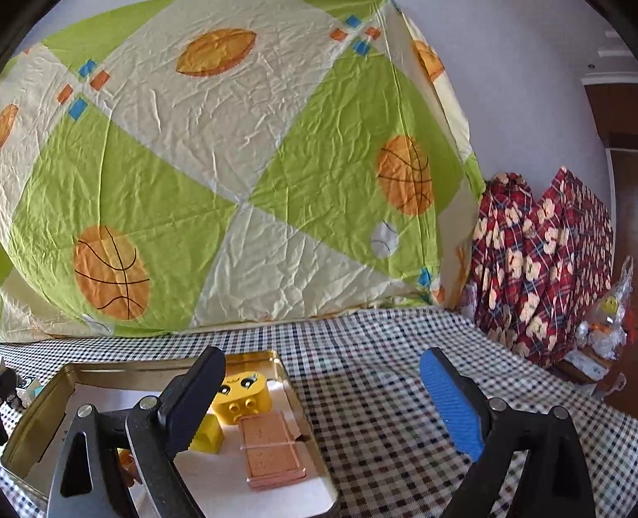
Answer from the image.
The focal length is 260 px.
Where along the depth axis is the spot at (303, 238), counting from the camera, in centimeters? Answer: 41.7 cm
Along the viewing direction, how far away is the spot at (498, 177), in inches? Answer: 22.7 in
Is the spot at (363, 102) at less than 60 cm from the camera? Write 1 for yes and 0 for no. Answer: 1
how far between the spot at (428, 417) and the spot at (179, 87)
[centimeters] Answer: 57.5 cm
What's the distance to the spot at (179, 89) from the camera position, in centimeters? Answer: 31.1 cm
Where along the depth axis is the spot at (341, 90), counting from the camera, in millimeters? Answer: 401 mm
